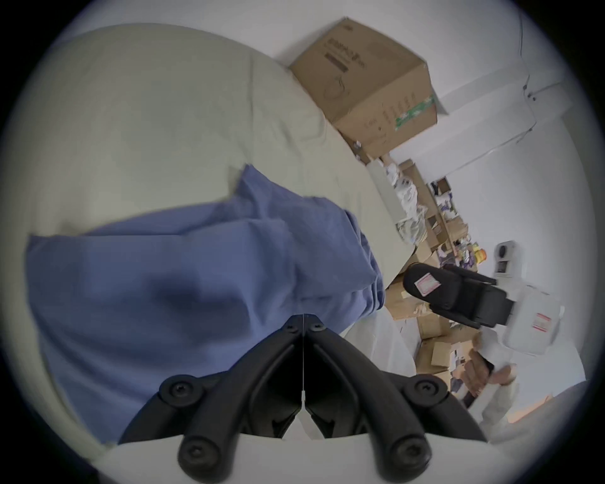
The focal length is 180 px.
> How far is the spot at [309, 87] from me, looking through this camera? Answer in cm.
~65.3 centimeters
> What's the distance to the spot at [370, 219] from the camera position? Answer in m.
~0.464 meters
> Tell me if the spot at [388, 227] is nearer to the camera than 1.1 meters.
yes
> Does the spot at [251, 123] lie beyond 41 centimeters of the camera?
no
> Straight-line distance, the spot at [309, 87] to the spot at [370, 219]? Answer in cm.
~72.9 centimeters
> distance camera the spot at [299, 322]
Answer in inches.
~3.8 inches
